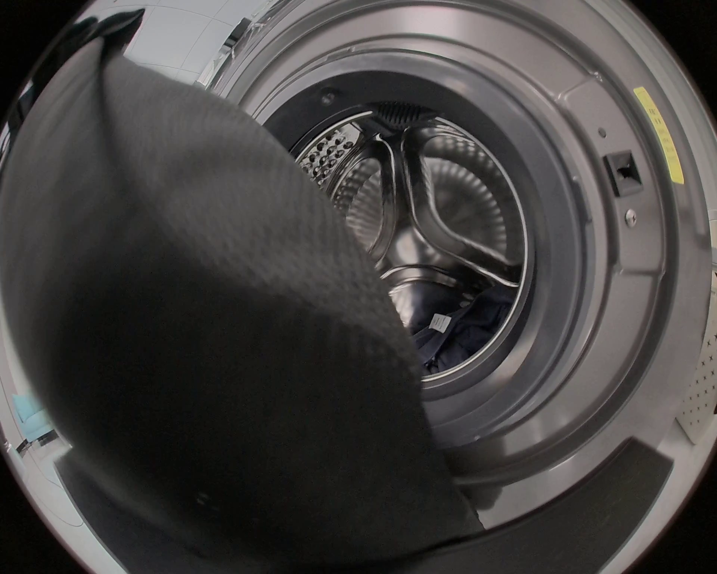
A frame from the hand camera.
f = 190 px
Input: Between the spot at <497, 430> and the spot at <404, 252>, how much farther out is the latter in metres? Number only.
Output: 0.285
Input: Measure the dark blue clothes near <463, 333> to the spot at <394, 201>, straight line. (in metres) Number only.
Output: 0.276
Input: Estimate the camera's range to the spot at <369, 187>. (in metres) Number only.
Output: 0.406
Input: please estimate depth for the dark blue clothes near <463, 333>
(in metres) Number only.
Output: 0.280
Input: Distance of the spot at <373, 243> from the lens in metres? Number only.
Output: 0.419
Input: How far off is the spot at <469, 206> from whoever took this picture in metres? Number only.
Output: 0.324
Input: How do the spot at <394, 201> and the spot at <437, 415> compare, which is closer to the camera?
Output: spot at <437, 415>
